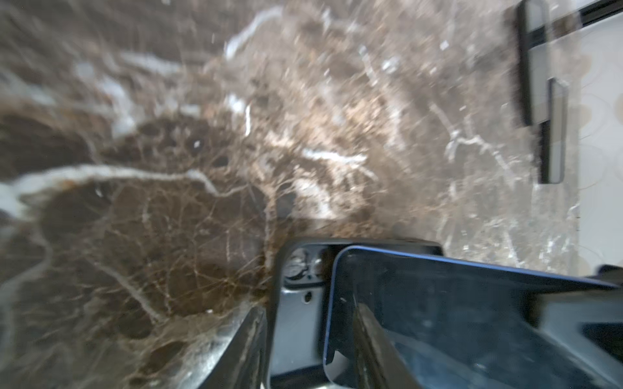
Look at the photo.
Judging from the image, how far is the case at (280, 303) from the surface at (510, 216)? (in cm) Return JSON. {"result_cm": 31.9}
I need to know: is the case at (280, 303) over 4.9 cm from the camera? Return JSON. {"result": true}
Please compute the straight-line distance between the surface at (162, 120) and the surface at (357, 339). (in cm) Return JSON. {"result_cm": 11.2}
